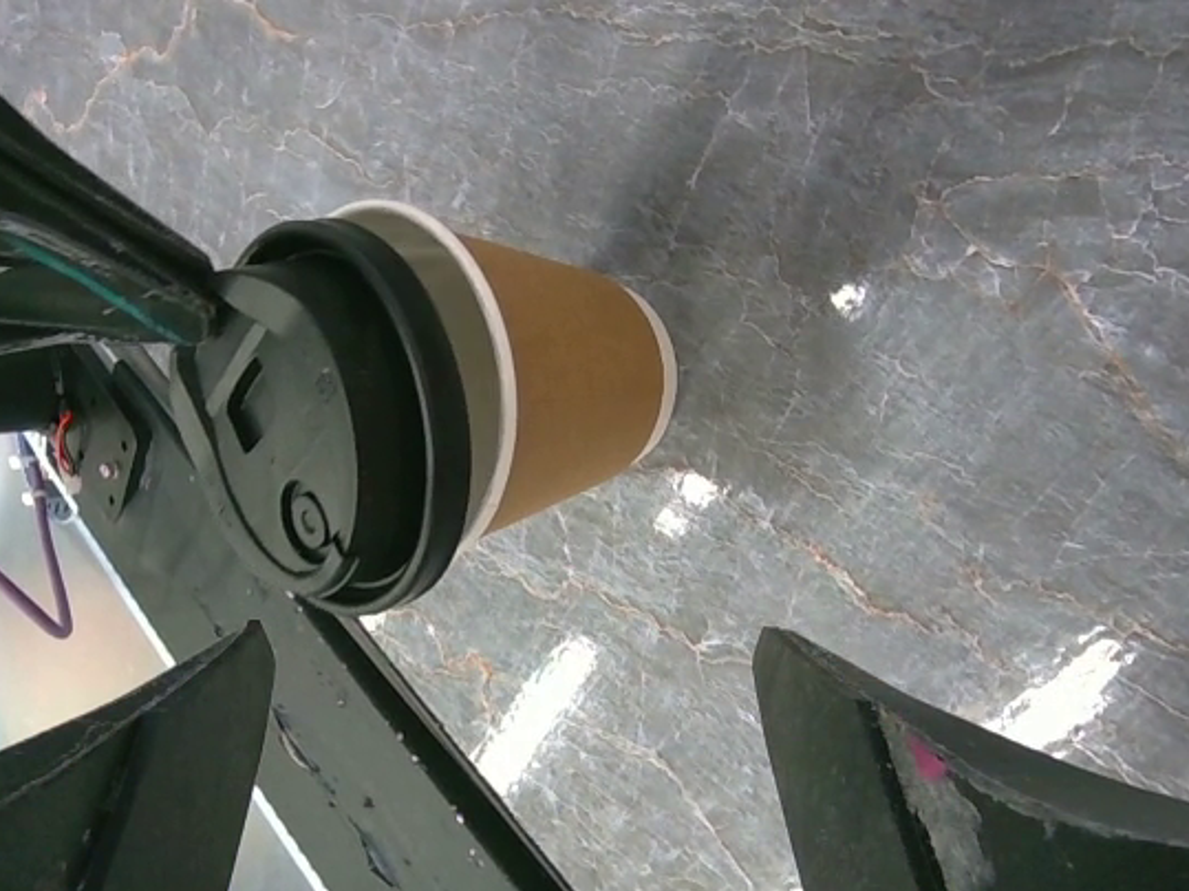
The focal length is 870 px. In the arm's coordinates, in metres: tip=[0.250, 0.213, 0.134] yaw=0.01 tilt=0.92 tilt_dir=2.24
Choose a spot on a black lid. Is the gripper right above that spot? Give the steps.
Black lid: pixel (318, 409)
Going straight down, the gripper lands at: (792, 539)
Error right in the picture ≈ -0.047 m
Error up in the picture ≈ 0.040 m
Picture right, in the arm's axes = (cos(yaw), sin(yaw)) = (cos(0.01), sin(0.01)) = (1.000, 0.010)
Picture up, in the arm's axes = (-sin(yaw), cos(yaw)) = (-0.010, 1.000)
Move = error right * picture right + error up * picture up = -0.047 * (1.000, 0.010) + 0.040 * (-0.010, 1.000) = (-0.047, 0.040) m
Target = tip + move = (0.250, 0.213) + (-0.047, 0.040) = (0.203, 0.253) m
Length of the move = sqrt((-0.047)^2 + 0.040^2) = 0.062 m
Lined up (within 0.02 m)? 0.062 >= 0.02, so no
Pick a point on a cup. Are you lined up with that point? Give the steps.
Cup: pixel (568, 369)
Going straight down, the gripper lands at: (792, 539)
Error right in the picture ≈ -0.029 m
Error up in the picture ≈ 0.048 m
Picture right, in the arm's axes = (cos(yaw), sin(yaw)) = (cos(0.01), sin(0.01)) = (1.000, 0.010)
Picture up, in the arm's axes = (-sin(yaw), cos(yaw)) = (-0.010, 1.000)
Move = error right * picture right + error up * picture up = -0.029 * (1.000, 0.010) + 0.048 * (-0.010, 1.000) = (-0.029, 0.048) m
Target = tip + move = (0.250, 0.213) + (-0.029, 0.048) = (0.221, 0.261) m
Length of the move = sqrt((-0.029)^2 + 0.048^2) = 0.056 m
Lined up (within 0.02 m)? 0.056 >= 0.02, so no
